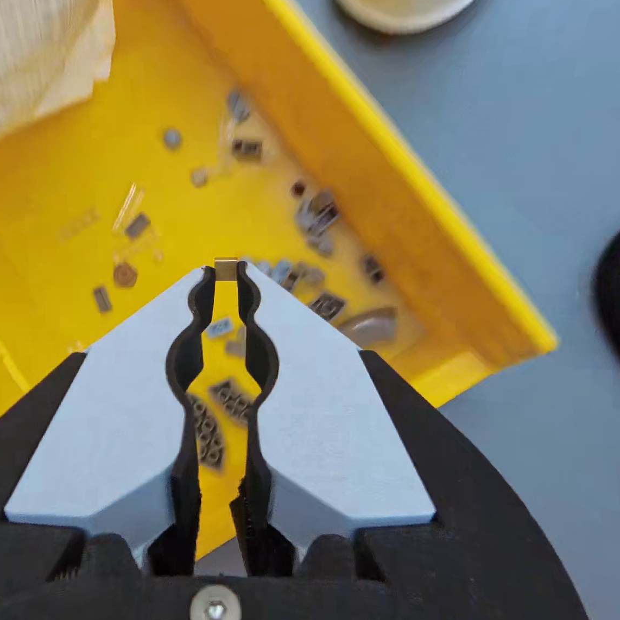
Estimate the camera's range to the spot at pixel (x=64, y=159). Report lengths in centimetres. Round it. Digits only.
25
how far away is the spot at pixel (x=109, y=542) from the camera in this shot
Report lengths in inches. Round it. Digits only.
2
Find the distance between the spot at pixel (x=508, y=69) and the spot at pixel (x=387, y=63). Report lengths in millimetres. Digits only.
59
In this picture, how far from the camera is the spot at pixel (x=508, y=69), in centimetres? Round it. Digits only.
25
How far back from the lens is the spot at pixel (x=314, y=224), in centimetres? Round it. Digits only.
24
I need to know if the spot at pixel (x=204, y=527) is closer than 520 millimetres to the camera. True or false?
true
